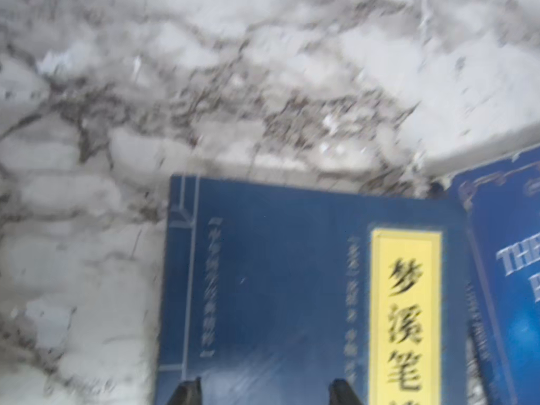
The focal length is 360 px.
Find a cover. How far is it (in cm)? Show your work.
Position in the image: (314, 285)
Endpoints: (160, 338), (464, 343)
Size in the image = √((464 − 160)² + (343 − 338)²) = 304 px
Actual size ≈ 12.5 cm
Distance = focal length × actual size ÷ size in the image = 360 × 12.5 ÷ 304 = 14.8 cm
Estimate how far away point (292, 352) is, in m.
0.137
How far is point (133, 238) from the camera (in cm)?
13.8
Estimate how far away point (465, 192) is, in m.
0.180
